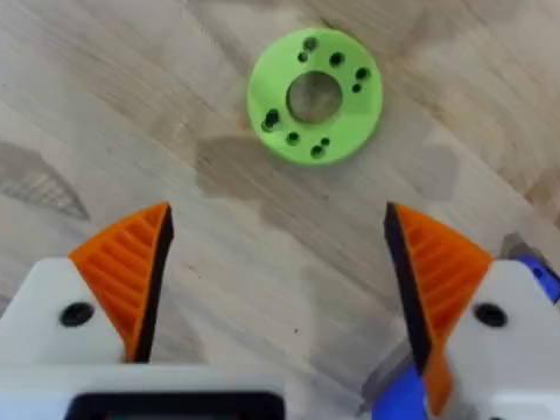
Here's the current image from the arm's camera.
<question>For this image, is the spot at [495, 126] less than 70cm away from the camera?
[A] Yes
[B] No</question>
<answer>A</answer>
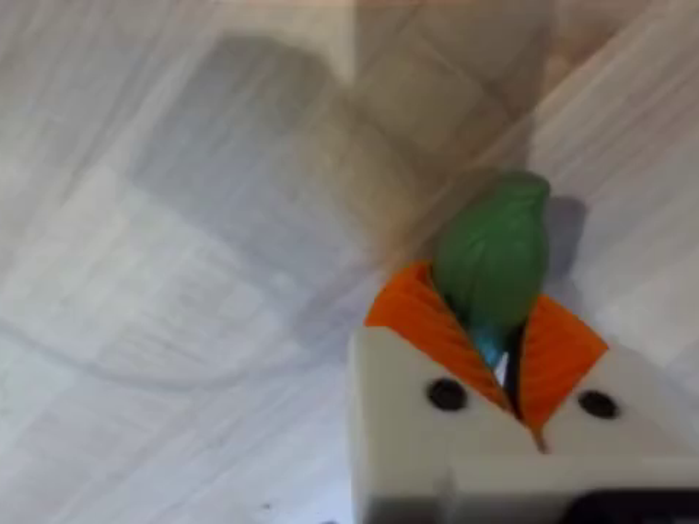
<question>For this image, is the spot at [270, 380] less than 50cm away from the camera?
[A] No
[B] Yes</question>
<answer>B</answer>
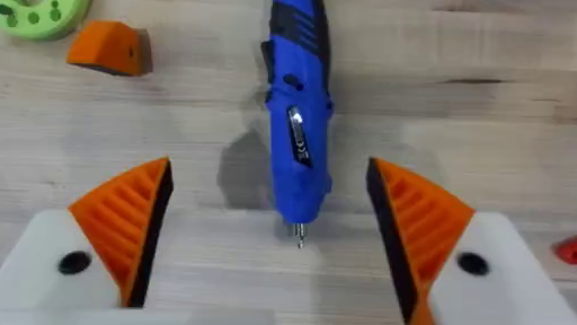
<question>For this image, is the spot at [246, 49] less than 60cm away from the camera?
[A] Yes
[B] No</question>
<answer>A</answer>
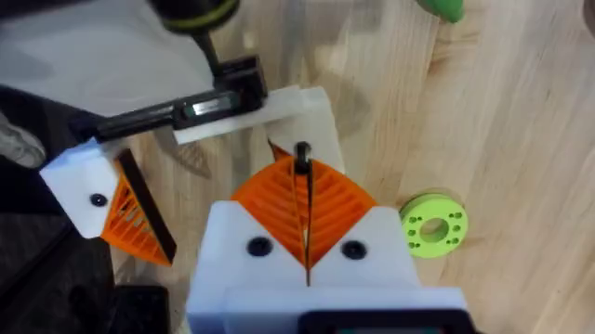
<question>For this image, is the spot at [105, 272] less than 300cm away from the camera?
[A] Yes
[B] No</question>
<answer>A</answer>
